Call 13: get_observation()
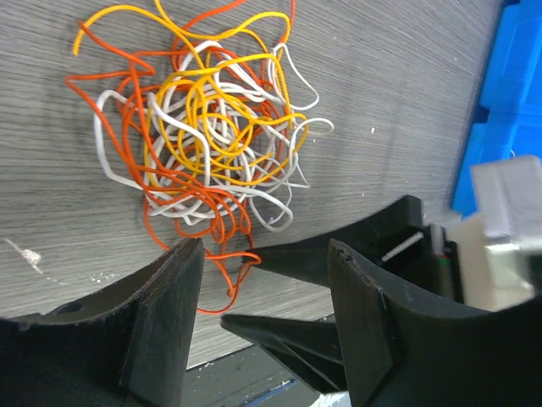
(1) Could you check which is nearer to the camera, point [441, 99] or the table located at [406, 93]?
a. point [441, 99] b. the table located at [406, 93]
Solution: b
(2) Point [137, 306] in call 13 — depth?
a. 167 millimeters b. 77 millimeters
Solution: b
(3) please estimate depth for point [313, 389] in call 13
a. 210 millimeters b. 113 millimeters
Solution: a
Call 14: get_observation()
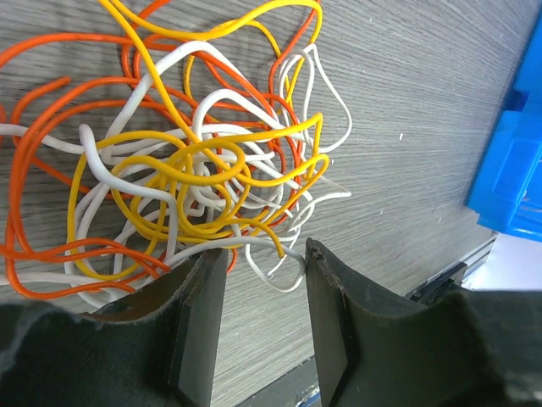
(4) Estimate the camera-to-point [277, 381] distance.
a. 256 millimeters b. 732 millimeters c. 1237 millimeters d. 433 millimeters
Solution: a
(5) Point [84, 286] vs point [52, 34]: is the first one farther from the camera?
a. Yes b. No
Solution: a
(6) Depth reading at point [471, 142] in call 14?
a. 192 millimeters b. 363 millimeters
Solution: b
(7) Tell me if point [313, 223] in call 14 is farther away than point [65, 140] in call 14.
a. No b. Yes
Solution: b
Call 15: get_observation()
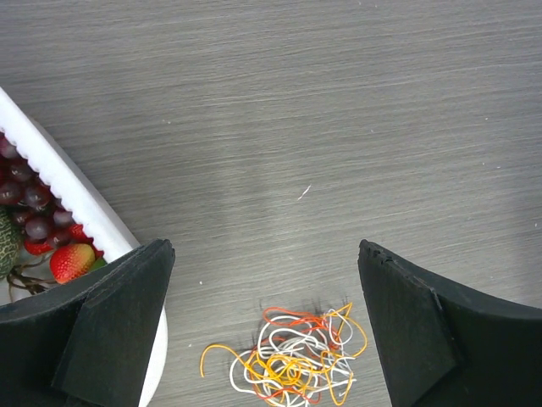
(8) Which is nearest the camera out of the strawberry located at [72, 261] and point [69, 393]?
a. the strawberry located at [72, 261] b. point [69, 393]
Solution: b
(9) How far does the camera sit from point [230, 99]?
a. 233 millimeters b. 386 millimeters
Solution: b
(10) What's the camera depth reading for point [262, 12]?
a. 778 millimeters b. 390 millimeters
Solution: b
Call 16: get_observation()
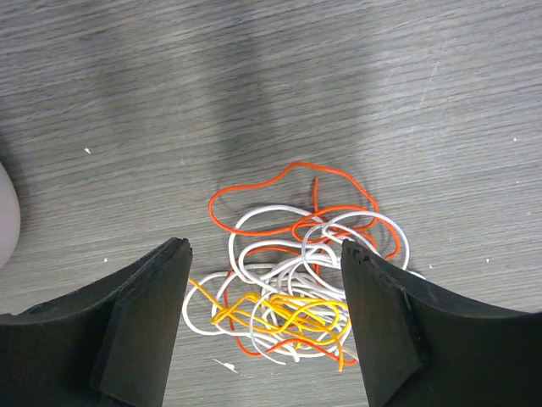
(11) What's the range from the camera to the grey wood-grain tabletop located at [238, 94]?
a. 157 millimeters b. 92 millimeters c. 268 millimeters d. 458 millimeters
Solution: a
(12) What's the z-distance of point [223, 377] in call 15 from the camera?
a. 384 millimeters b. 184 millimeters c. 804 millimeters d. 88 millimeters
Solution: a
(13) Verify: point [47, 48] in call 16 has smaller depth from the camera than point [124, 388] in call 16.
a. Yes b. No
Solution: b
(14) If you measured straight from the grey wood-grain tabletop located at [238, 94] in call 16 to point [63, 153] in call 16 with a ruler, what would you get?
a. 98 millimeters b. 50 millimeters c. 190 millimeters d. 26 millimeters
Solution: a
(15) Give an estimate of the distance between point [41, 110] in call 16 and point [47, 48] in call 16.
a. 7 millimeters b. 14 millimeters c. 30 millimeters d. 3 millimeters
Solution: c
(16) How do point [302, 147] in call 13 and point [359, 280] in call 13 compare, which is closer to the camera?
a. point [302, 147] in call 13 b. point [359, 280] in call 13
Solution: b
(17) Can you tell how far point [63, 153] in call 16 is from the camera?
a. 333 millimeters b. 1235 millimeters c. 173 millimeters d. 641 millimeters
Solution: c
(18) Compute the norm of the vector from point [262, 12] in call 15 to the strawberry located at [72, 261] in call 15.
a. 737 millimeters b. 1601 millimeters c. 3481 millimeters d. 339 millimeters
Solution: d
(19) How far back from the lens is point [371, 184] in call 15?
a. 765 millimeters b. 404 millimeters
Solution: b
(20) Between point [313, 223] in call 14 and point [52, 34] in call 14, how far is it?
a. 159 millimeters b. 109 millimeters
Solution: a
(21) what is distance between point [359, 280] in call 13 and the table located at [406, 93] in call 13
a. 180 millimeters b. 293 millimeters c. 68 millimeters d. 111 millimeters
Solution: b
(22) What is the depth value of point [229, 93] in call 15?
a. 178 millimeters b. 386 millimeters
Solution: b
